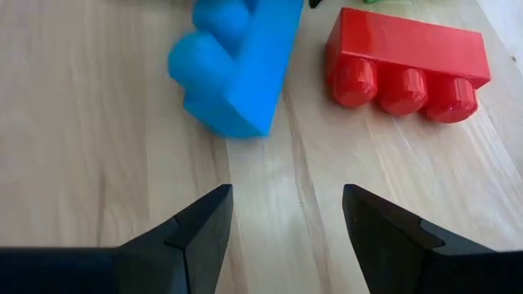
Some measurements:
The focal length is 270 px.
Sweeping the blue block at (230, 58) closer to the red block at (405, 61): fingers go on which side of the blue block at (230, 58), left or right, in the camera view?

Left

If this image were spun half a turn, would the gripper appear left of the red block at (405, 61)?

No

